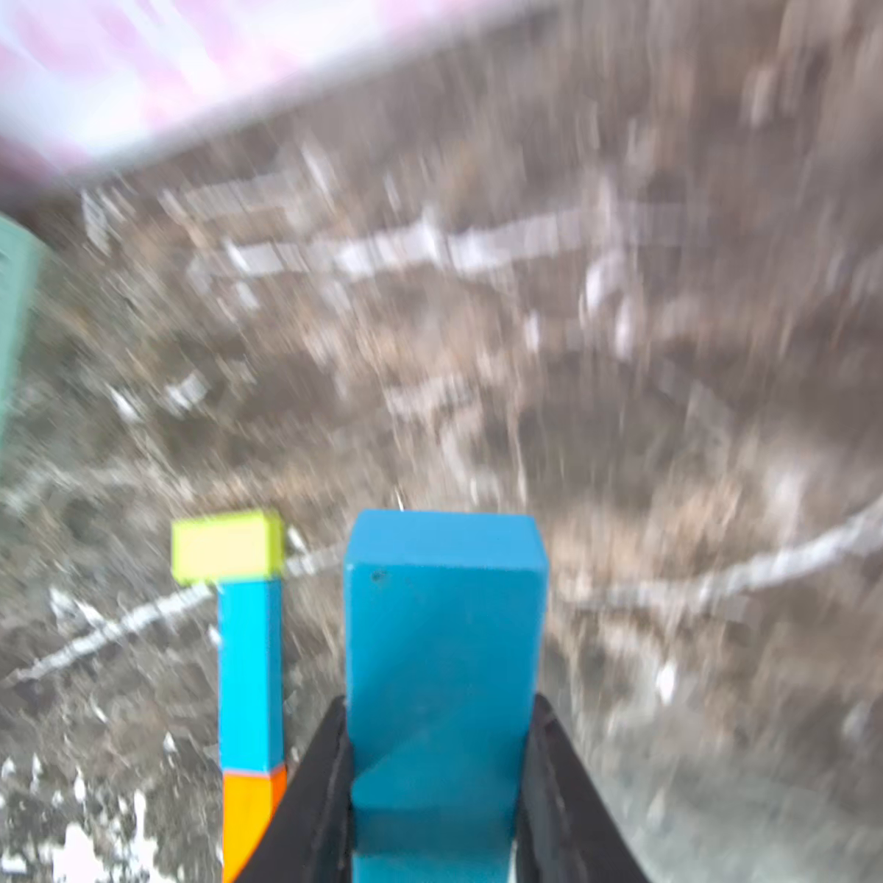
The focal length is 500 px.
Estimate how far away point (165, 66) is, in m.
0.34
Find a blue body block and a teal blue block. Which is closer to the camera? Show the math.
Blue body block: pixel (447, 577), depth ≈ 7.4 cm
Teal blue block: pixel (251, 602), depth ≈ 26.6 cm
Compare the depths: 7.4 < 26.6
Closer to the camera: blue body block
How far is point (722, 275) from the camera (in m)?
0.23
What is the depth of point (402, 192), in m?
0.29
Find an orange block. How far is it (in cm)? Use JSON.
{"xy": [251, 792], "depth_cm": 25.3}
